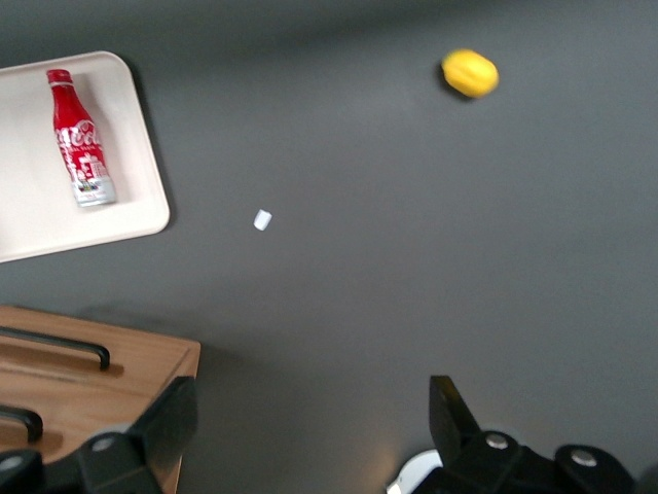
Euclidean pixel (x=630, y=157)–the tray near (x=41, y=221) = 0.949 meters.
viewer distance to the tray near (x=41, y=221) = 0.614 meters.
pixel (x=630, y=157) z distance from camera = 0.641 meters.
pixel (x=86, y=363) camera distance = 0.520 meters.
